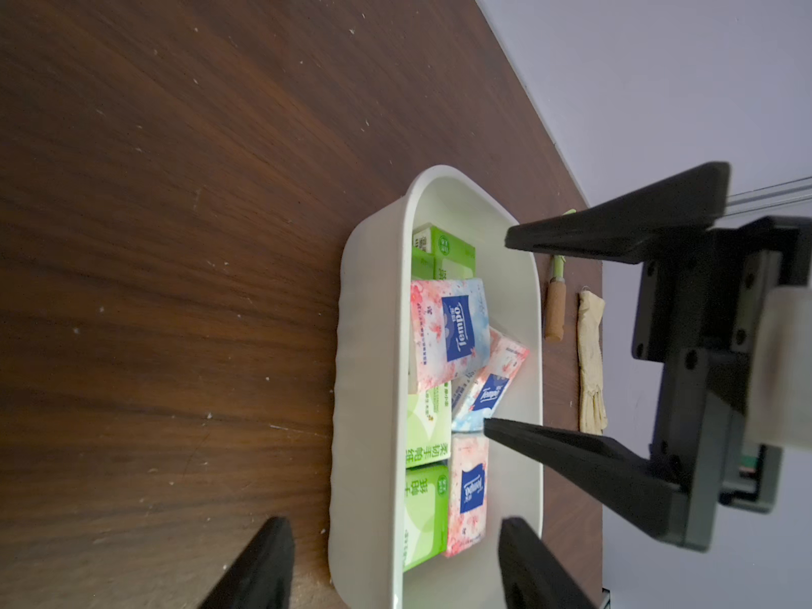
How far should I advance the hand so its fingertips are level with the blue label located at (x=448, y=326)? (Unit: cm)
10.6
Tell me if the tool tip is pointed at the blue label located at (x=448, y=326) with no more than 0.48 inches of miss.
nope
